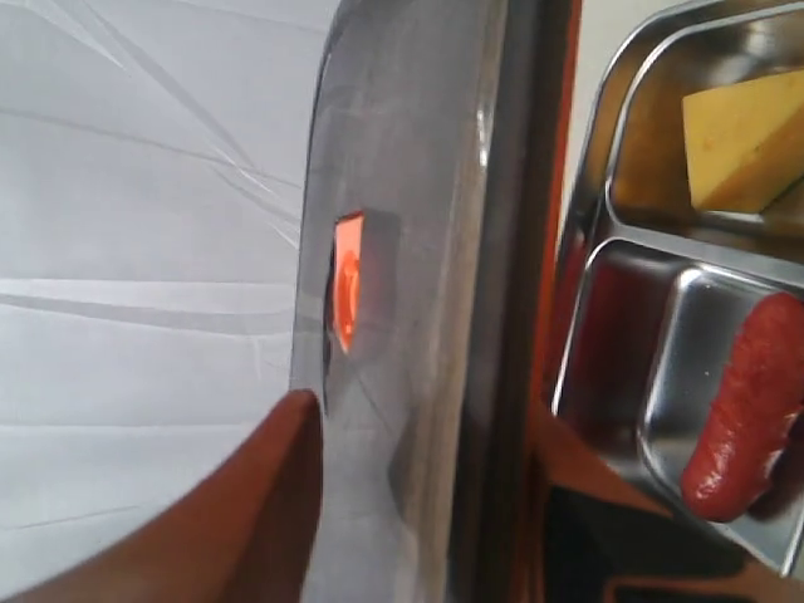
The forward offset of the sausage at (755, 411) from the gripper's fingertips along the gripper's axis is 0.100m.
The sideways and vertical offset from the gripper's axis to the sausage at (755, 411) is 0.131m to the right and 0.059m down.
